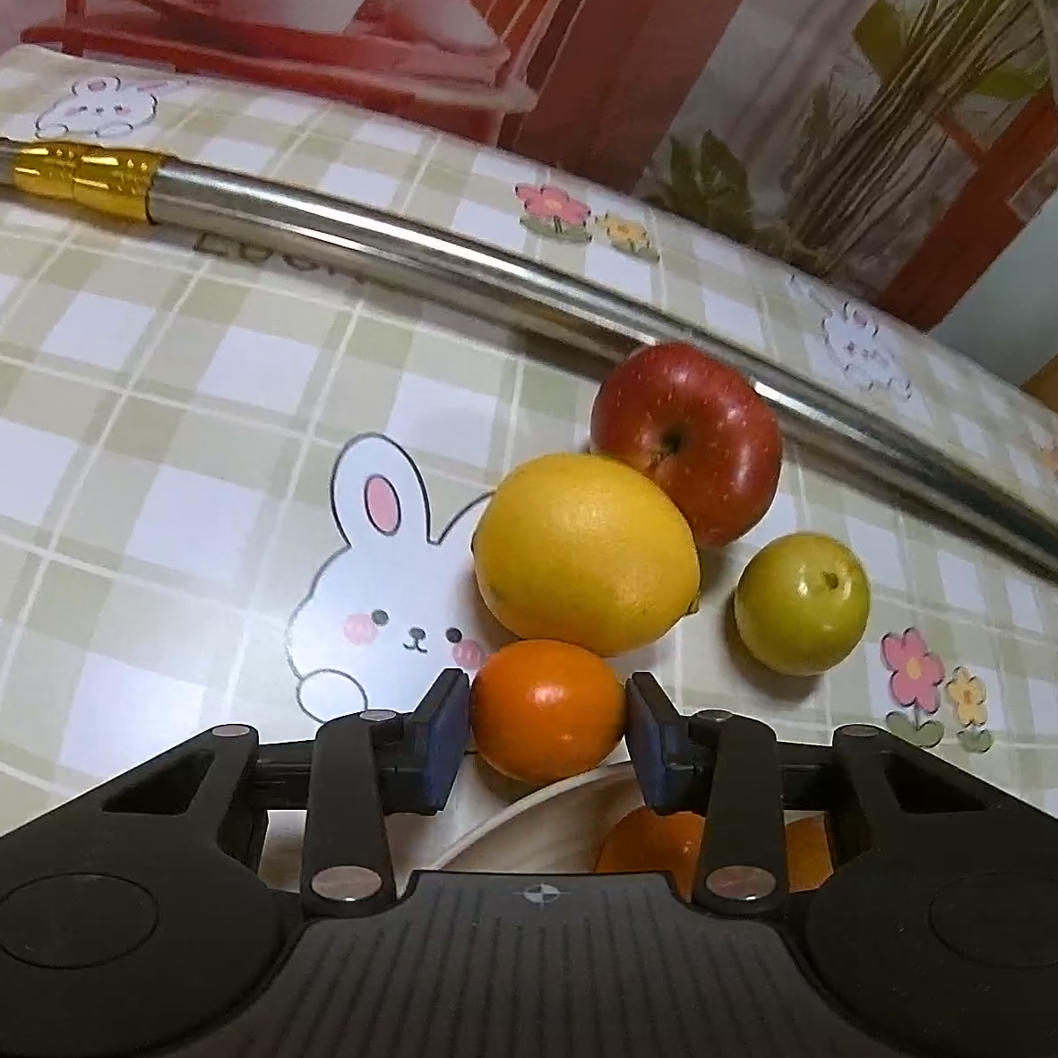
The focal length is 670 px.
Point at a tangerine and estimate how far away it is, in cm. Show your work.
Location: (548, 707)
Edge pixels: (548, 640), (548, 782)
Size in the image = 782 - 640 = 142 px
Actual size ≈ 3.3 cm
Depth = focal length * actual size / size in the image = 670 * 3.3 / 142 = 15.6 cm
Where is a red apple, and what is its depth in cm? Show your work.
Location: (673, 412)
Edge pixels: (617, 367), (769, 503)
Size in the image = sqrt((769 - 617)^2 + (503 - 367)^2) = 204 px
Actual size ≈ 6.4 cm
Depth = focal length * actual size / size in the image = 670 * 6.4 / 204 = 21.0 cm
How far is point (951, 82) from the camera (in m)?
0.40
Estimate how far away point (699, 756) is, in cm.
10.5
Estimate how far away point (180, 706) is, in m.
0.15
